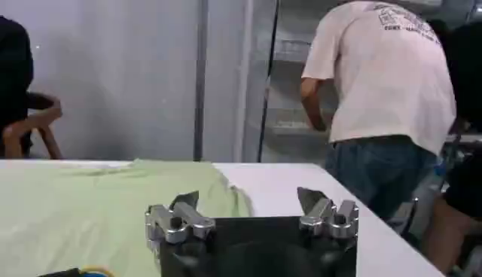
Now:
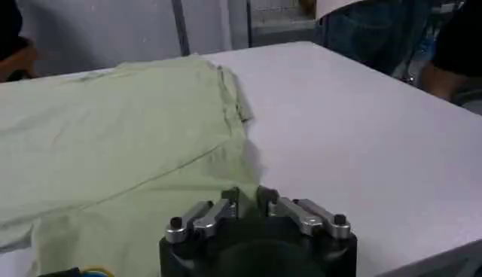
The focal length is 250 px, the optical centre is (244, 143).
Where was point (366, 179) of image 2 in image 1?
out of view
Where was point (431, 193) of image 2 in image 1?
out of view
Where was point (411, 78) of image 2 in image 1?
[407, 203]
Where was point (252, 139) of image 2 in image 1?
out of view
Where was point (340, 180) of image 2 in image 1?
out of view
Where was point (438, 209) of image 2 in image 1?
out of view
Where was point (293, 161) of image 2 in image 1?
out of view
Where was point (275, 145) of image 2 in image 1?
out of view
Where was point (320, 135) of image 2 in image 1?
out of view
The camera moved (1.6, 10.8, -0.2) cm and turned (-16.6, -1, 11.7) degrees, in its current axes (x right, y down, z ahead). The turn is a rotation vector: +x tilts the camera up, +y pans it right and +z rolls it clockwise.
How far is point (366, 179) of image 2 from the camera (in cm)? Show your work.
Match in image 1: out of view, so can't triangulate
Depth ≈ 24.7 cm
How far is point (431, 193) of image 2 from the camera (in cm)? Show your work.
Match in image 1: out of view, so can't triangulate
Depth ≈ 22.8 cm
